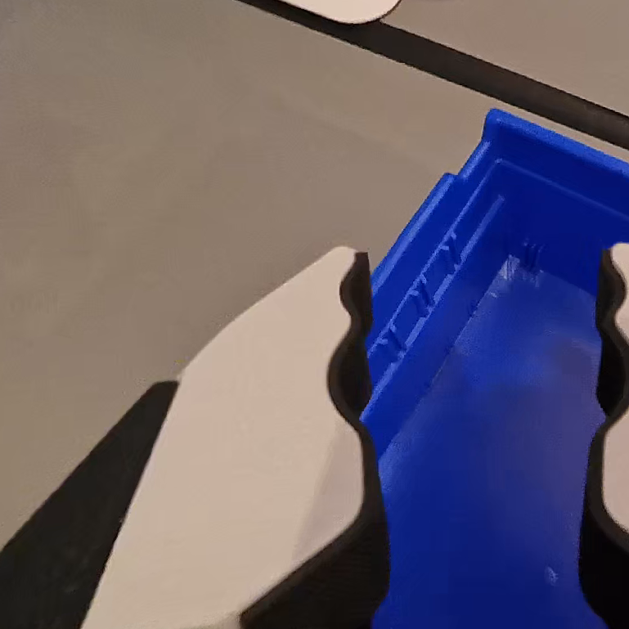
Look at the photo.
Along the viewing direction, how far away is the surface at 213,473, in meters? Somewhere near 0.085 m.
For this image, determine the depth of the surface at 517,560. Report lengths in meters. It's roughly 0.283 m from the lens.
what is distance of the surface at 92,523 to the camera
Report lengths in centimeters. Close to 8.2 cm.
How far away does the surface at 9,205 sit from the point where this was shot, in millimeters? It's roughly 432 mm from the lens.
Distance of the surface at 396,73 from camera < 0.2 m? no
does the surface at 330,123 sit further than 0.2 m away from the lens yes
